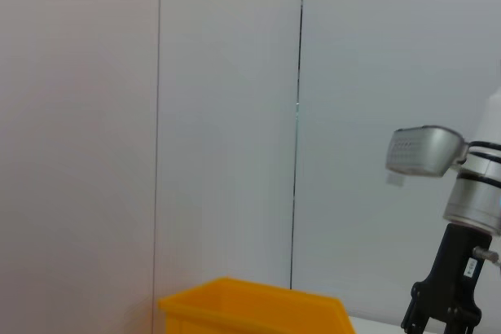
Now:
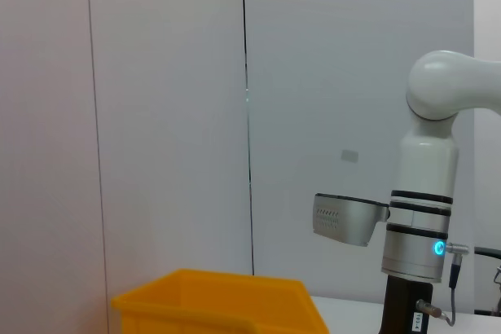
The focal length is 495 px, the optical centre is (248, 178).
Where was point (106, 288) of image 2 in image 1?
[153, 290]
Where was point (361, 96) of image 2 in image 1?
[410, 120]
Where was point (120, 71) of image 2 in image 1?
[180, 86]
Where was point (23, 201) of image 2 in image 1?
[86, 203]
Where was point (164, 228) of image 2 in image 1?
[209, 236]
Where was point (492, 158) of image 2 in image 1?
out of view
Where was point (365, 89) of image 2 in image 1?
[415, 113]
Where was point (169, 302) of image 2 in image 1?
[210, 308]
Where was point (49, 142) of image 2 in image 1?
[113, 150]
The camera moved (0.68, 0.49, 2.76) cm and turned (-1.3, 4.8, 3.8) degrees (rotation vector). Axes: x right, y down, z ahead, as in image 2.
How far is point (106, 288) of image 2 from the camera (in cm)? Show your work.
Same point in image 1: (153, 290)
Lens distortion: small
Without the rotation = (153, 290) rotated by (1.3, -4.8, -3.8) degrees = (117, 288)
Shift in x = 117 - 106 = 11 px
Pixels from centre = 117 - 248 = -131 px
Depth = (focal length * move right - pixels from centre * move ahead) / shift = (495 * 0.68 - (-131) * 2.76) / 11 = (336.6 - (-361.56)) / 11 = 698.16 / 11 = 63.5 cm
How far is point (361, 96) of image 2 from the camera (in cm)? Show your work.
Same point in image 1: (410, 120)
Lens distortion: small
Without the rotation = (410, 120) rotated by (1.3, -4.8, -3.8) degrees = (361, 101)
Shift in y = 101 - 96 = 5 px, too small to triangulate
Depth: about 89.3 cm
